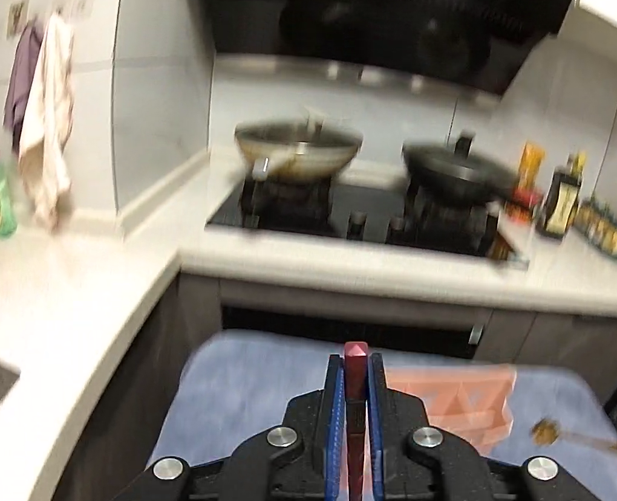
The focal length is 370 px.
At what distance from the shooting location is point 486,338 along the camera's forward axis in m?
0.77

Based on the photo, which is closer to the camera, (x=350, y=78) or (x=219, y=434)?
(x=219, y=434)

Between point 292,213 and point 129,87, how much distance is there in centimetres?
48.2

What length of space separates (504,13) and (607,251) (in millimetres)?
802

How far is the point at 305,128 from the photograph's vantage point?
881 millimetres

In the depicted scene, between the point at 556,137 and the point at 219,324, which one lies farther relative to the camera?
the point at 556,137

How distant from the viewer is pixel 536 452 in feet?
1.32

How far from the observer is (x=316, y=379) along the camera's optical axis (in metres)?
0.52

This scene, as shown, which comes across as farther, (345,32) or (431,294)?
(345,32)

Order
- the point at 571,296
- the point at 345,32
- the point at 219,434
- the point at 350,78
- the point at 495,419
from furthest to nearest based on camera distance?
1. the point at 350,78
2. the point at 345,32
3. the point at 571,296
4. the point at 219,434
5. the point at 495,419

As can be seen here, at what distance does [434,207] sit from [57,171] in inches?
34.97

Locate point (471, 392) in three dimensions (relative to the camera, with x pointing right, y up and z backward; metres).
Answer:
(0.184, -0.163, -0.374)

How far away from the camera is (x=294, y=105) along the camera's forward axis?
1.13m

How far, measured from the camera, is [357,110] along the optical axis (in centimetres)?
111.7

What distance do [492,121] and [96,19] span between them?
1.16 m

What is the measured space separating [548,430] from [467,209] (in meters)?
0.60

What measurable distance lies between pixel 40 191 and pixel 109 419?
48.9cm

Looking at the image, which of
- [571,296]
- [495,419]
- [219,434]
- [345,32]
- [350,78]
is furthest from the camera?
[350,78]

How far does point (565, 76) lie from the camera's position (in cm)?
96.1

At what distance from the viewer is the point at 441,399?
375 mm

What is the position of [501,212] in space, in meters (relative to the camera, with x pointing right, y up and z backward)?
(0.637, 0.134, -1.119)

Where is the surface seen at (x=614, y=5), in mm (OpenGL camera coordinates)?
(707, 620, -515)

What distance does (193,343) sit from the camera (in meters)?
0.84
